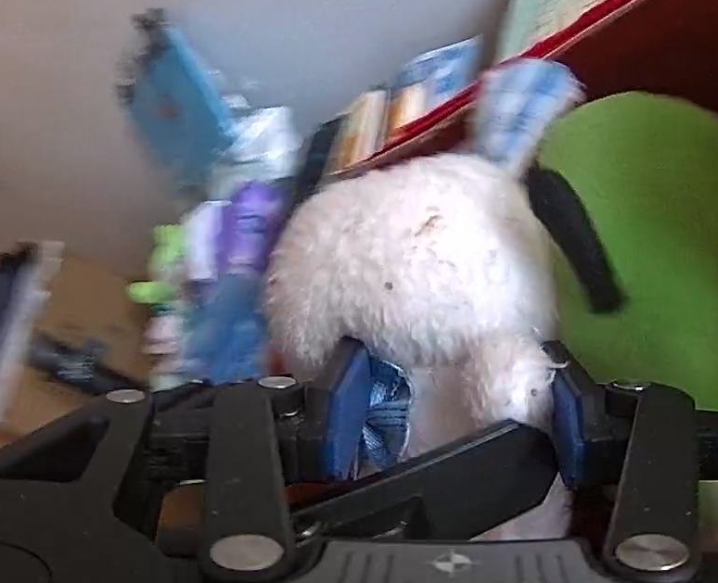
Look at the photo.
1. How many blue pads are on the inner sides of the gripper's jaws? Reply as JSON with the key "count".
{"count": 2}
2. distance camera point (150, 176)
(in millimetres) Just the number.
1161
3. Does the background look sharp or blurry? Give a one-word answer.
Blurry
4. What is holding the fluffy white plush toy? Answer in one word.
Gripper
